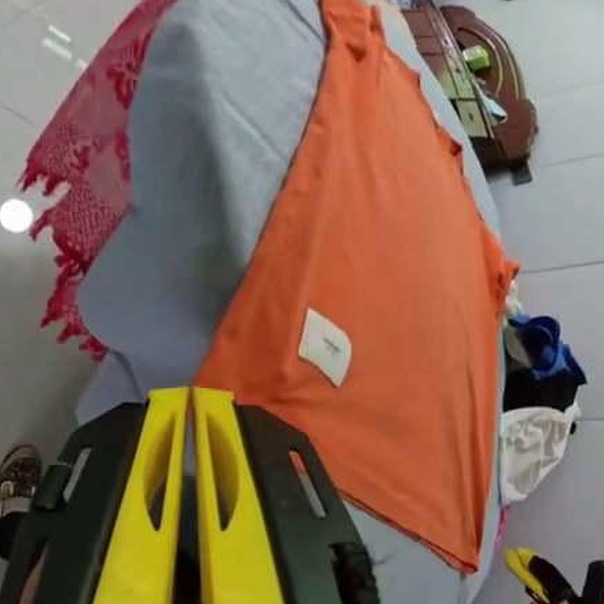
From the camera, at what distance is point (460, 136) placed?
4.397 feet

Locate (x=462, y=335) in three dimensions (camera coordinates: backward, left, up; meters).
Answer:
(-0.760, -0.320, -0.051)

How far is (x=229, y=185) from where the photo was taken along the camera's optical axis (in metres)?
0.317

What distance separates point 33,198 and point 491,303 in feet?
4.866

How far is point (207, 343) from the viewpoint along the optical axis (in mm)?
344

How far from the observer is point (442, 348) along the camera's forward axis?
648mm

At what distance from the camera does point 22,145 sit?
117.0cm

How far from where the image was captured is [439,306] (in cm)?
66.8

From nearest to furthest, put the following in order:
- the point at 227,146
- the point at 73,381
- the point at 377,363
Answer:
the point at 227,146, the point at 377,363, the point at 73,381

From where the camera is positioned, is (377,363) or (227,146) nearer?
(227,146)

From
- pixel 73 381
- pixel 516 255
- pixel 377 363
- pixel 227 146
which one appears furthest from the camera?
pixel 516 255

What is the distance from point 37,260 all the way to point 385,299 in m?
1.153

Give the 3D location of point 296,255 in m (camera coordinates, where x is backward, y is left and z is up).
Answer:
(-0.346, 0.004, 0.041)

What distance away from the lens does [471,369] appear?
78.0cm

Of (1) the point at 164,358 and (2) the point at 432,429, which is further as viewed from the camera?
(2) the point at 432,429

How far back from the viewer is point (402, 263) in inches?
22.26

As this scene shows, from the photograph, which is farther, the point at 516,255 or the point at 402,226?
the point at 516,255

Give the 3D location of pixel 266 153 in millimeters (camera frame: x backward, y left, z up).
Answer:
(-365, 27, 141)

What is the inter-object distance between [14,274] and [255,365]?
1.148 m

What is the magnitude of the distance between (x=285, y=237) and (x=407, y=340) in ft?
0.888

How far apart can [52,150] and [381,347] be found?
1.837 feet

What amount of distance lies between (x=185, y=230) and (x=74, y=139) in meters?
0.327

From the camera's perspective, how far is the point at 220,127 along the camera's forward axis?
32.5cm
